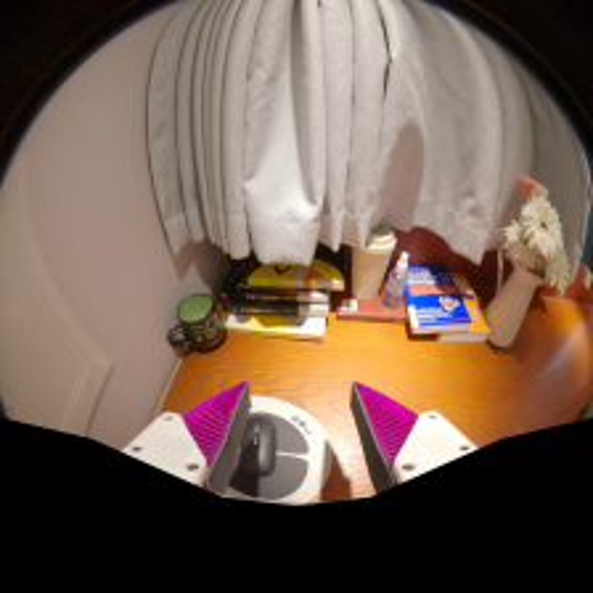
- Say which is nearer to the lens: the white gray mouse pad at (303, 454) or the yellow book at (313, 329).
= white gray mouse pad
